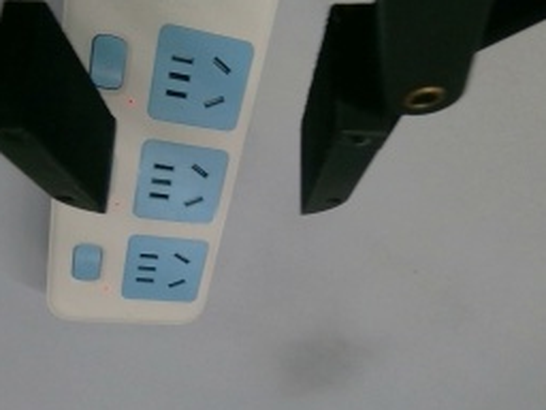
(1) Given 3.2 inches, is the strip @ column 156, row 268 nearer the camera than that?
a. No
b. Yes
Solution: a
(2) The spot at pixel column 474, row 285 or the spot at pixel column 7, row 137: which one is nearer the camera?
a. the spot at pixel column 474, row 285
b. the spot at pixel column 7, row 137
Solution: b
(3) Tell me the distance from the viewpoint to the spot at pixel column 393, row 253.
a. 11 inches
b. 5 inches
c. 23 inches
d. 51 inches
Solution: a
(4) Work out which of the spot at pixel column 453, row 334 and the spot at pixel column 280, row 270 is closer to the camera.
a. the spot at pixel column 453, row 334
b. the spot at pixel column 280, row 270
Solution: b
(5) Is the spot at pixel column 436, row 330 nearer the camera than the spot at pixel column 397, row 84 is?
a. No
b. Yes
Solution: a
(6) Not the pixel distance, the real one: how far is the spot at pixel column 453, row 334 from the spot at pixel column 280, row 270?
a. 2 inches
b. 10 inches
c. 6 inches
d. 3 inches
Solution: c
